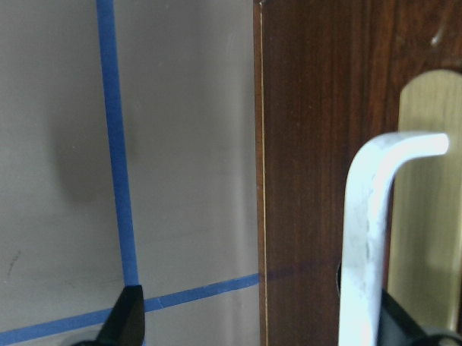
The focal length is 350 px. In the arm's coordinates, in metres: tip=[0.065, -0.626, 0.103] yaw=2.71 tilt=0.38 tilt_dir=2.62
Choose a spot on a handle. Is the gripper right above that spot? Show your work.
Handle: pixel (367, 233)
Where the gripper would land: (184, 225)
Gap right in the picture: about 0.022 m
Gap up in the picture: about 0.040 m (measured parallel to the ground, though from here the point appears below the landing spot)
Picture right, in the arm's axes = (cos(yaw), sin(yaw)) = (cos(2.71), sin(2.71)) = (-0.908, 0.418)
Picture up, in the arm's axes = (-sin(yaw), cos(yaw)) = (-0.418, -0.908)
Move = gap right * picture right + gap up * picture up = 0.022 * (-0.908, 0.418) + 0.040 * (-0.418, -0.908) = (-0.037, -0.027) m
Goal = tip + move = (0.065, -0.626) + (-0.037, -0.027) = (0.028, -0.653) m
Length of the move = sqrt((-0.037)^2 + (-0.027)^2) = 0.046 m
Lined up (within 0.02 m)? 0.046 >= 0.02, so no
